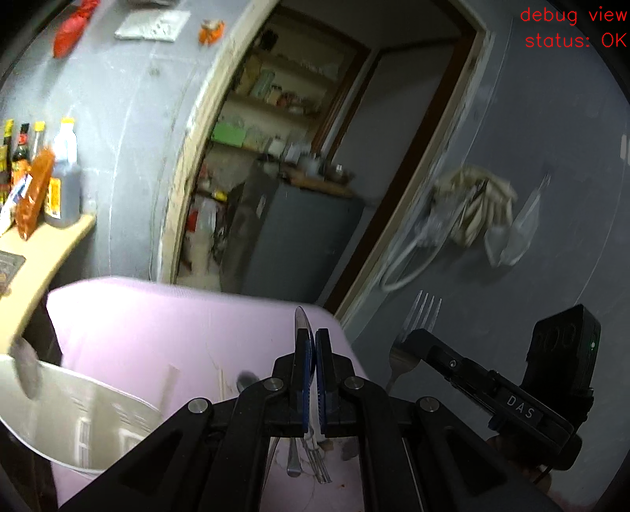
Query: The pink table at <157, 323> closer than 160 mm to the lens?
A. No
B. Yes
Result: A
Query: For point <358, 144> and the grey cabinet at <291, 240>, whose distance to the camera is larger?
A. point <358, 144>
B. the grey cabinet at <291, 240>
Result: A
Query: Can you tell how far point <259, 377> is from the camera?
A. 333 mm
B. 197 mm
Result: A
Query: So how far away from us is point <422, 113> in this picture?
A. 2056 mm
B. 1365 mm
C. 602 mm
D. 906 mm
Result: D
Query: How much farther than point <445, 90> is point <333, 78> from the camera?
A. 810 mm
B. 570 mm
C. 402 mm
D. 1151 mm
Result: A
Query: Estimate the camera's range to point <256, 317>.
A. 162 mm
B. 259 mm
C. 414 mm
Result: C
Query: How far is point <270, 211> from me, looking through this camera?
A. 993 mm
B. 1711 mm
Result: A
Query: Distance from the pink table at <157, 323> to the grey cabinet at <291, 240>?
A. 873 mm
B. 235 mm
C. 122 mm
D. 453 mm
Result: A
